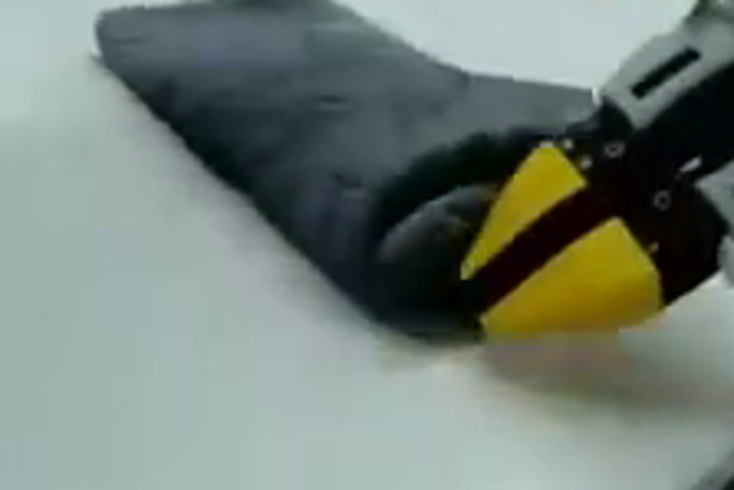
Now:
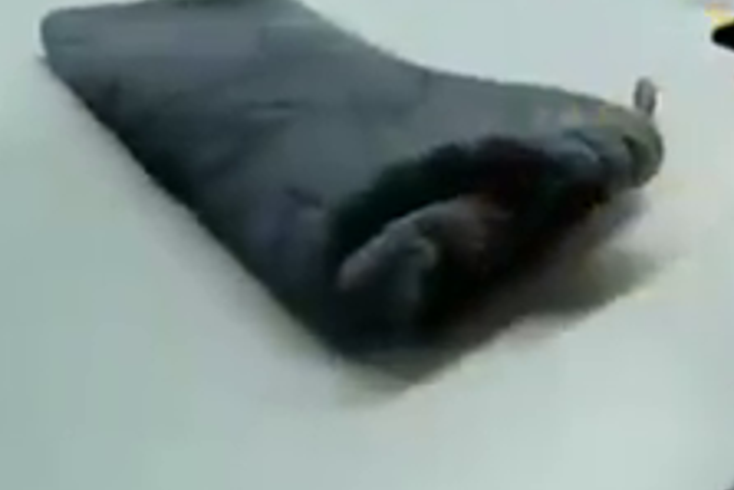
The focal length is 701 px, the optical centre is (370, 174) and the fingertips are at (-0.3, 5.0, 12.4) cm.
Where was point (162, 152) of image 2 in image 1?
[216, 142]
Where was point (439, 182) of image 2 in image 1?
[470, 166]
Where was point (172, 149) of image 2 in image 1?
[226, 138]
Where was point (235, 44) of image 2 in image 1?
[282, 46]
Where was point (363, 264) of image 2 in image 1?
[401, 238]
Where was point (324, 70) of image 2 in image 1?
[367, 70]
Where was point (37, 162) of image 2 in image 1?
[89, 152]
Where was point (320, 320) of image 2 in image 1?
[362, 292]
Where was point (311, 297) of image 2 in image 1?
[353, 271]
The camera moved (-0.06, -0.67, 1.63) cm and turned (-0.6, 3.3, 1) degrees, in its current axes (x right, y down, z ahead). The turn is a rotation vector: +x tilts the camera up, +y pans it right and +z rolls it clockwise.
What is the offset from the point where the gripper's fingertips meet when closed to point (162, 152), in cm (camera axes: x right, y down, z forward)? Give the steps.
Match in image 1: (216, 142)
Lens distortion: small
Without the rotation = (216, 142) rotated by (0.6, -3.3, -1) degrees = (172, 137)
Shift in y = 137 - 152 = -15 px
Pixels from centre = 137 - 174 = -37 px
Depth = (focal length * move down - pixels from centre * move ahead) / shift = (701 * (-0.67) - (-37) * 1.63) / (-15) = (-469.67 - (-60.31)) / (-15) = -409.36 / (-15) = 27.3 cm
Right of the camera: about -8.4 cm
Down from the camera: about -0.9 cm
Offset = (right, down, depth) - fingertips = (-8.4, -0.9, 27.3) - (-0.3, 5.0, 12.4) = (-8.1, -5.9, 14.9) cm
Between the fingers? no
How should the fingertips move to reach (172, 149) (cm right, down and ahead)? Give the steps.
Match in image 1: (226, 138)
Lens distortion: small
Without the rotation = (226, 138) rotated by (0.6, -3.3, -1) degrees = (183, 133)
Shift in y = 133 - 149 = -16 px
Pixels from centre = 133 - 174 = -41 px
Depth = (focal length * move down - pixels from centre * move ahead) / shift = (701 * (-0.67) - (-41) * 1.63) / (-16) = (-469.67 - (-66.83)) / (-16) = -402.84 / (-16) = 25.2 cm
Right of the camera: about -7.3 cm
Down from the camera: about -0.9 cm
Offset = (right, down, depth) - fingertips = (-7.3, -0.9, 25.2) - (-0.3, 5.0, 12.4) = (-7.0, -5.9, 12.8) cm
Between the fingers? no
